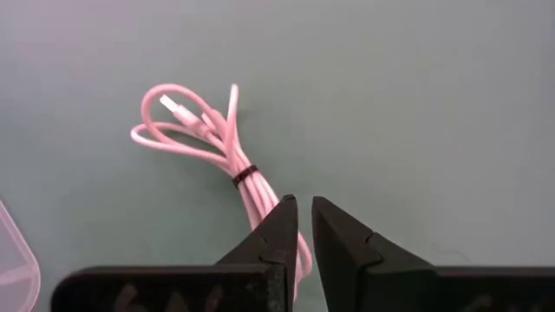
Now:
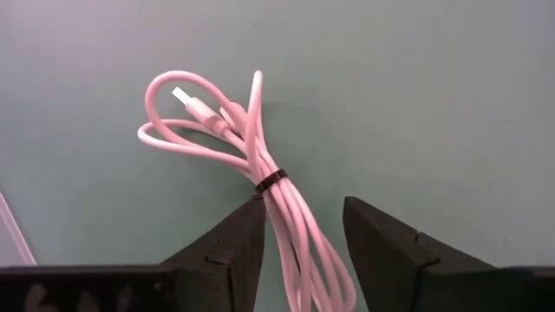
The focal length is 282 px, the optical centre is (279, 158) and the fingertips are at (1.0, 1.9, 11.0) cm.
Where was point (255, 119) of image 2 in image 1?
[233, 124]
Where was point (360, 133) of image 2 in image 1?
[317, 135]
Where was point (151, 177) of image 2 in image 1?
[141, 173]
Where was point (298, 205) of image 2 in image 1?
[267, 194]
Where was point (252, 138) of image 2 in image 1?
[231, 139]
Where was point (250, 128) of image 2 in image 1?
[229, 132]
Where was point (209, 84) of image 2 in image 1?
[194, 95]
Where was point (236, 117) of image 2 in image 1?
[216, 122]
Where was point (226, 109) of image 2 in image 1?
[208, 116]
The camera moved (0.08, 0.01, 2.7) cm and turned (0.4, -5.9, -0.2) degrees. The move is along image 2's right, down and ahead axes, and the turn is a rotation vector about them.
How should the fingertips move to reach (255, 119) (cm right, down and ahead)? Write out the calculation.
Match in image 1: (233, 124)
Lens distortion: small
Without the rotation = (233, 124) rotated by (-0.4, 5.9, 0.2) degrees = (263, 126)
Disparity in x = 263 - 255 = 8 px, too small to triangulate
Estimated depth ≈ 10.5 cm
Right of the camera = (x - centre x) × depth / focal length = (255 - 279) × 10.5 / 282 = -0.9 cm
Down from the camera = (y - centre y) × depth / focal length = (119 - 158) × 10.5 / 282 = -1.5 cm
Offset = (right, down, depth) - fingertips = (-0.9, -1.5, 10.5) - (1.0, 1.9, 11.0) = (-1.9, -3.4, -0.5) cm
Between the fingers? no
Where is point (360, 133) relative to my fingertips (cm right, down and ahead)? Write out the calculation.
Match in image 1: (317, 135)
Lens distortion: small
Without the rotation = (317, 135) rotated by (-0.4, 5.9, 0.2) degrees = (347, 137)
Disparity in x = 347 - 360 = -13 px
Pixels from centre = 347 - 279 = 68 px
Depth = (focal length × move right - pixels from centre × move ahead) / disparity = (282 × 0.08 - 68 × 2.7) / (-13) = (22.56 - 183.6) / (-13) = -161.04 / (-13) = 12.4 cm
Right of the camera = (x - centre x) × depth / focal length = (360 - 279) × 12.4 / 282 = 3.6 cm
Down from the camera = (y - centre y) × depth / focal length = (133 - 158) × 12.4 / 282 = -1.1 cm
Offset = (right, down, depth) - fingertips = (3.6, -1.1, 12.4) - (1.0, 1.9, 11.0) = (2.6, -3.0, 1.4) cm
Between the fingers? no
